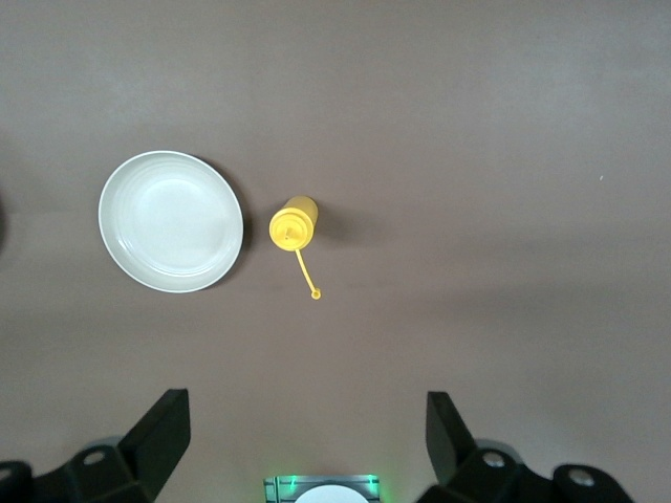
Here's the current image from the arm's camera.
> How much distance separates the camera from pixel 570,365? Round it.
63 cm
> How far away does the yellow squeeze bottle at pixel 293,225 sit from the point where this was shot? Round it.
43 cm
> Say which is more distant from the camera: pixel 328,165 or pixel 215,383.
pixel 215,383
